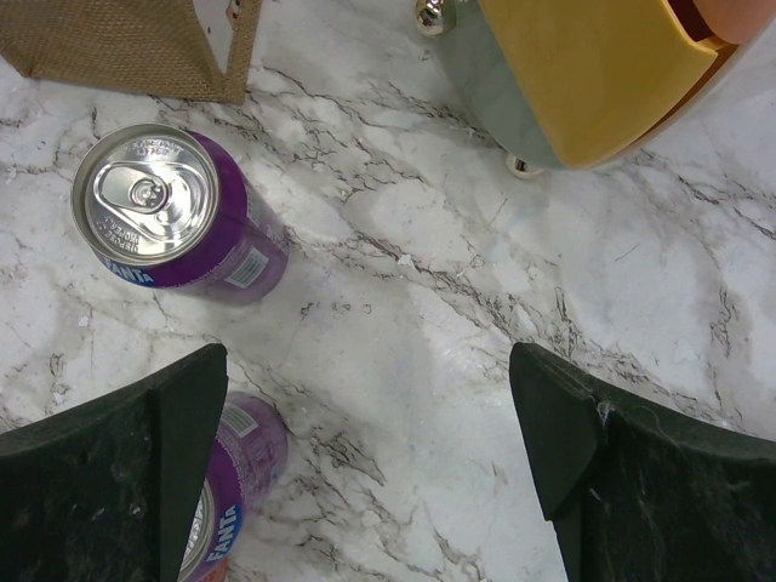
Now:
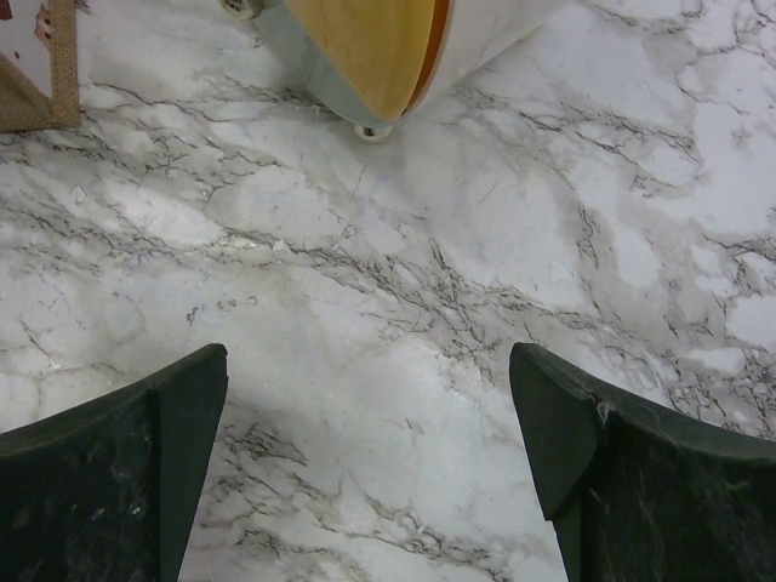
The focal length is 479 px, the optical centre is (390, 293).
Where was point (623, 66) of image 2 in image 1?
out of view
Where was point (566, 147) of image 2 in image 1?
[720, 222]
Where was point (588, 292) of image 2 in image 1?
[712, 380]
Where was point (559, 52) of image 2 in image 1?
[734, 121]
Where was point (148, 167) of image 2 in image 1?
[296, 157]
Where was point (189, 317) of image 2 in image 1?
[303, 310]
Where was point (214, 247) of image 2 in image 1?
[341, 248]
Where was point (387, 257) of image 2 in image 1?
[509, 296]
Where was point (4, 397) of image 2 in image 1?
[119, 346]
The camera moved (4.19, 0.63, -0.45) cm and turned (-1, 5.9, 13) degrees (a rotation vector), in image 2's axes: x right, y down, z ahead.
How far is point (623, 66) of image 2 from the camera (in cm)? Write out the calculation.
Match in image 1: out of view, so can't triangulate
Estimated depth ≈ 33.0 cm
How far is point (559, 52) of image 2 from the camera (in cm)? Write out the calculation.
Match in image 1: (734, 121)
Lens distortion: small
Corrected for the turn = (734, 121) rotated by (1, -5.9, -13) degrees = (622, 58)
Parallax in x = 622 − 559 = 63 px
Pixels from centre = 622 − 390 = 232 px
Depth = (focal length × move right − pixels from centre × move ahead) ÷ parallax = (479 × 4.19 − 232 × (-0.45)) ÷ 63 = (2007.01 − (-104.4)) ÷ 63 = 2111.41 ÷ 63 = 33.5 cm
